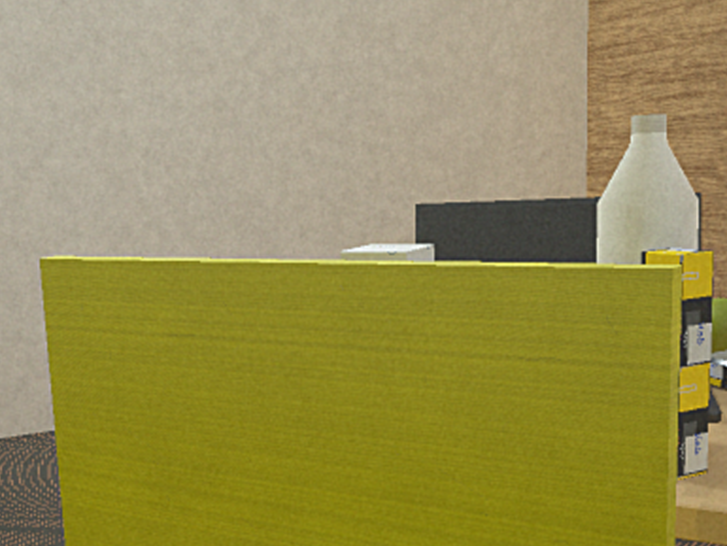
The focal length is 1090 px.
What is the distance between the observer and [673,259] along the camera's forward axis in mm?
945

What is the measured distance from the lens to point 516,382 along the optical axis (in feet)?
2.339

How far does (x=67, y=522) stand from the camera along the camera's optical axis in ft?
3.086

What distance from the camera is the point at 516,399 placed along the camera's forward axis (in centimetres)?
71.4

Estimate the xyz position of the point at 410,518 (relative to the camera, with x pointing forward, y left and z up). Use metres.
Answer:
(0.763, -0.034, -0.173)

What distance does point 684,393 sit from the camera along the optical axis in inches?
37.48

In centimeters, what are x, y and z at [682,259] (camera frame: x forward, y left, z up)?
(93.7, -26.3, 0.9)

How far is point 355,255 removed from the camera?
3.626 feet

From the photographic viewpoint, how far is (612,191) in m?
1.028

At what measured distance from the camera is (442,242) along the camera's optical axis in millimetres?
1454

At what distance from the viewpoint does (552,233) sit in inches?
56.21
